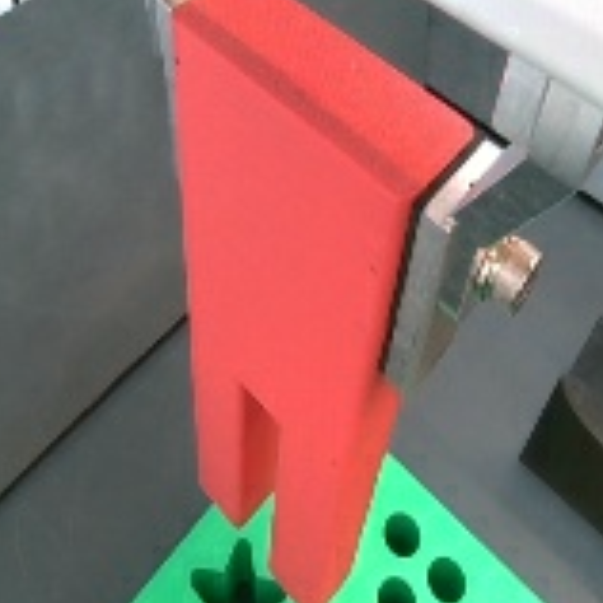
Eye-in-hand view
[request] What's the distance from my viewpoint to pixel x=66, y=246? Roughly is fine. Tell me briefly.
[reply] Pixel x=66, y=246 has a depth from the camera of 43 cm.
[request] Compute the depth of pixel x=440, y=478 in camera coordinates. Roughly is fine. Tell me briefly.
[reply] In camera coordinates, pixel x=440, y=478 has a depth of 43 cm.
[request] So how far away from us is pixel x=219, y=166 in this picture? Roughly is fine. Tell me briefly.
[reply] Along the camera's viewing axis, pixel x=219, y=166 is 14 cm out.
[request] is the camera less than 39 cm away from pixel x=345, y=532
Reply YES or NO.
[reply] YES
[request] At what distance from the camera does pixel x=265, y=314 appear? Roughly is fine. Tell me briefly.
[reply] In camera coordinates, pixel x=265, y=314 has a depth of 16 cm.
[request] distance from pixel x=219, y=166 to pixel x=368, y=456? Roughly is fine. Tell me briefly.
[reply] Between pixel x=219, y=166 and pixel x=368, y=456, the distance is 7 cm.
